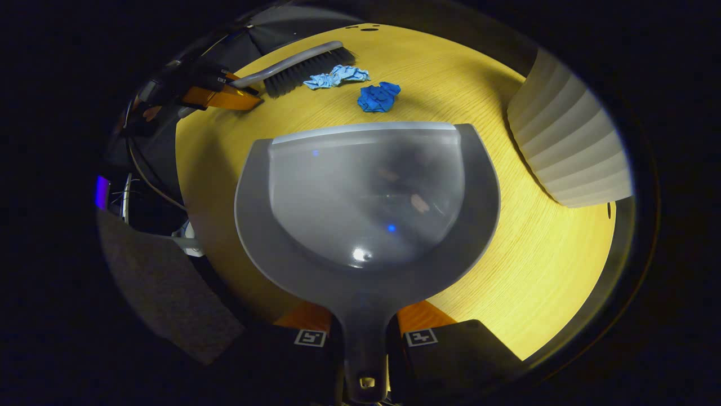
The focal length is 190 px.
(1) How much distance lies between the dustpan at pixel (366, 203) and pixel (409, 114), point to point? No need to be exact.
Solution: ~5 in
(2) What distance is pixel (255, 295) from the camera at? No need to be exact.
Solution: ~6 in
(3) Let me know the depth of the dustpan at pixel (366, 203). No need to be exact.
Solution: ~6 in
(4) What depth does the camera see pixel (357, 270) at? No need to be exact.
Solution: ~6 in
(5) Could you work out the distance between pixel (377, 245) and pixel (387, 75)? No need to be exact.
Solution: ~9 in
